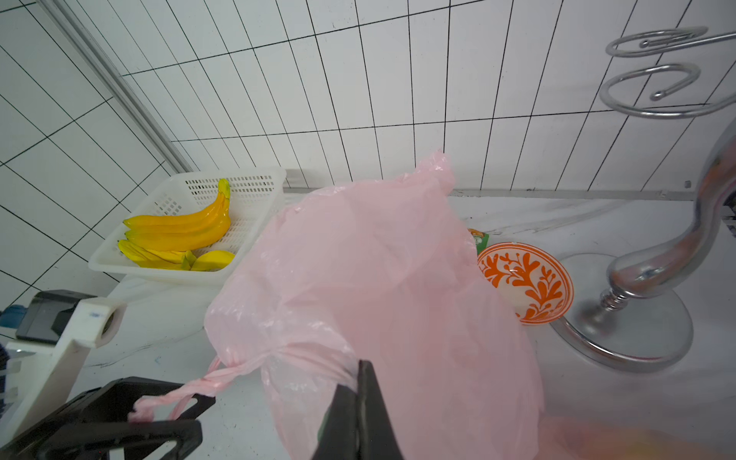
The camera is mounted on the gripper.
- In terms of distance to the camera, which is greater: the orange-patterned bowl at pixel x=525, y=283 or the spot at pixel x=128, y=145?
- The spot at pixel x=128, y=145.
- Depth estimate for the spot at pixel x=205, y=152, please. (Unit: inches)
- 27.9 in.
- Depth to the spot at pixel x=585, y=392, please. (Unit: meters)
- 0.295 m.
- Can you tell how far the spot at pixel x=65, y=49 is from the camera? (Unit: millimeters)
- 542 mm.
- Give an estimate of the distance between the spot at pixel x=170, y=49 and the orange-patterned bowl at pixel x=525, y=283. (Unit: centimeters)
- 76.4 cm.
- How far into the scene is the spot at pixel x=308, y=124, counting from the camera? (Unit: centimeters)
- 55.9 cm.
